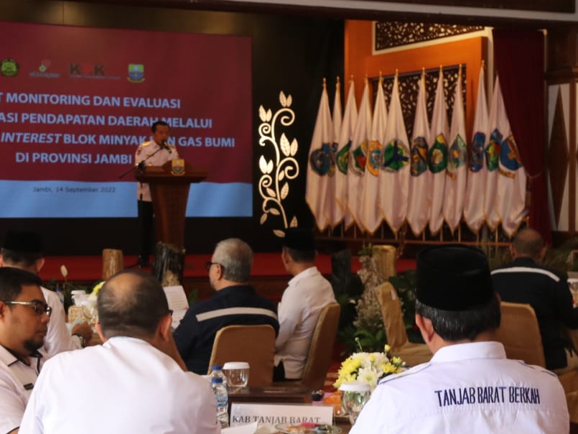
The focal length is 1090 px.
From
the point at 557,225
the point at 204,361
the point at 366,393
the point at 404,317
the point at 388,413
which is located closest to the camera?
the point at 388,413

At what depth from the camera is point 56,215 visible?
13.4 meters

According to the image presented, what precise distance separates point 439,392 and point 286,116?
12792 mm

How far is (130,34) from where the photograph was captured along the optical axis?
1369 centimetres

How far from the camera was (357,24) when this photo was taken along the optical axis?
584 inches

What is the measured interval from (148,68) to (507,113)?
449cm

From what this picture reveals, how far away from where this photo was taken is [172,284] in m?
6.79

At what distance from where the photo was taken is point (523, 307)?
5.82 m

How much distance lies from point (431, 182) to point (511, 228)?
114 centimetres

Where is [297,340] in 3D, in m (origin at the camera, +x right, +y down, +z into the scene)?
(0.05, 0.67, 5.92)

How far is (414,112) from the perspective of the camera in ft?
45.2

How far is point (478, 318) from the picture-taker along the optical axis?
2575 mm

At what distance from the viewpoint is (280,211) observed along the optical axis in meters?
15.2

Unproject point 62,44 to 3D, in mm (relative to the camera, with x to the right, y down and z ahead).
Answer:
(-2744, -2073, 13365)

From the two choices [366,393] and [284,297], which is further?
[284,297]

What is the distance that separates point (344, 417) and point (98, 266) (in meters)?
8.97

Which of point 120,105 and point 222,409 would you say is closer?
point 222,409

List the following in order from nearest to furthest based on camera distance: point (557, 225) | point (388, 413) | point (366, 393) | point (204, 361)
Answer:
point (388, 413) → point (366, 393) → point (204, 361) → point (557, 225)

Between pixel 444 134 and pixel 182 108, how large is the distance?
3.38 meters

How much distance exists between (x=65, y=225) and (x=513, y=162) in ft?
18.1

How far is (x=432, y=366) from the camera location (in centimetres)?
252

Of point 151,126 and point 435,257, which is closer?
point 435,257

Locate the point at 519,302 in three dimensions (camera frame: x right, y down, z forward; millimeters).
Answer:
(1290, 481, 6105)
